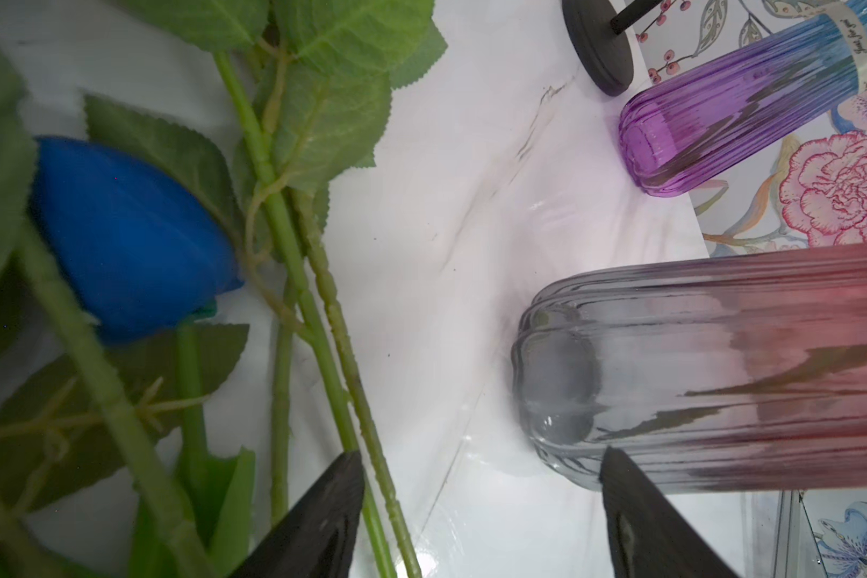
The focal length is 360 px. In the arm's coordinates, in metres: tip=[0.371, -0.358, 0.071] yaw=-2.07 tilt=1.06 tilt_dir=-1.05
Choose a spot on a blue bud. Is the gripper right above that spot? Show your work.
Blue bud: pixel (129, 237)
Where the gripper would land: (381, 458)
Gap right in the picture ≈ -0.081 m
Gap up in the picture ≈ 0.046 m
Picture right, in the arm's axes = (cos(yaw), sin(yaw)) = (cos(-2.07), sin(-2.07)) = (-0.479, -0.878)
Picture up, in the arm's axes = (-sin(yaw), cos(yaw)) = (0.878, -0.479)
Move = gap right × picture right + gap up × picture up = -0.081 × (-0.479, -0.878) + 0.046 × (0.878, -0.479) = (0.079, 0.049) m
Target = tip + move = (0.371, -0.358) + (0.079, 0.049) = (0.450, -0.309) m
Length of the move = √(0.079² + 0.049²) = 0.093 m
Lined up (within 0.02 m)? 0.093 ≥ 0.02, so no
